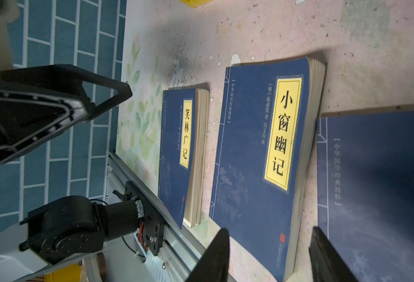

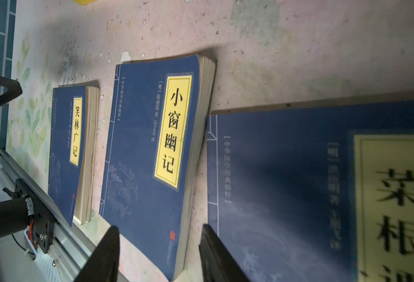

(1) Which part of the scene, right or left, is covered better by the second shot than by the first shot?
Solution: right
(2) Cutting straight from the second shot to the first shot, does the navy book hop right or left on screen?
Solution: right
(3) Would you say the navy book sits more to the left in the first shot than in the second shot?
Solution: no
